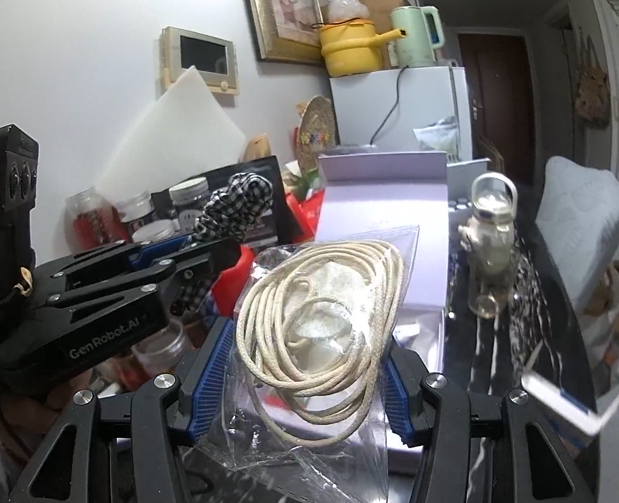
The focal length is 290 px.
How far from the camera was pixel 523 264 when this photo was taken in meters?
0.522

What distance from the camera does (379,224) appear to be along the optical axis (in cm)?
46.9

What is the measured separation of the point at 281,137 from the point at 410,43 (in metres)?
0.586

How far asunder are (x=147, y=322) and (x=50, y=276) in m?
0.089

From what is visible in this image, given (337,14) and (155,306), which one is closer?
(155,306)

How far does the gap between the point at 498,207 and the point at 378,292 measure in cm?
47.9

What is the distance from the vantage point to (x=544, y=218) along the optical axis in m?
0.642

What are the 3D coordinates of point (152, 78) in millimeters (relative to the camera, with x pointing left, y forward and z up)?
(315, 456, 348)

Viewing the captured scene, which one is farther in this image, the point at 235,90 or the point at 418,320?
the point at 235,90

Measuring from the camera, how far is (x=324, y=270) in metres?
0.119

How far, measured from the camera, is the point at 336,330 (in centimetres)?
9.6

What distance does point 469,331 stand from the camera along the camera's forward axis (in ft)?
1.330

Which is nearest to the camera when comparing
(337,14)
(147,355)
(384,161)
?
(147,355)

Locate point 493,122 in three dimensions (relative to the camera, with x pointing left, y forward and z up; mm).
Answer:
(-2329, 2904, 1591)

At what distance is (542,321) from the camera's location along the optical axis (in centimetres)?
37.1

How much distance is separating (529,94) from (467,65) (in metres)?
0.865

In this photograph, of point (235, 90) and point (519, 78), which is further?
point (519, 78)

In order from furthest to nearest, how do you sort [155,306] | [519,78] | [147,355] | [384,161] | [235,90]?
[519,78] → [235,90] → [384,161] → [147,355] → [155,306]

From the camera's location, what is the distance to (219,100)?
2.079ft

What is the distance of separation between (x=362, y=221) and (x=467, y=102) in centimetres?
72.6

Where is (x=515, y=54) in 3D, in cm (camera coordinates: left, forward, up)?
(-252.1, 227.8, 234.1)

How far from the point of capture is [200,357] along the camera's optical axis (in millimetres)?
86

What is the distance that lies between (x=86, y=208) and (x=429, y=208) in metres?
0.547
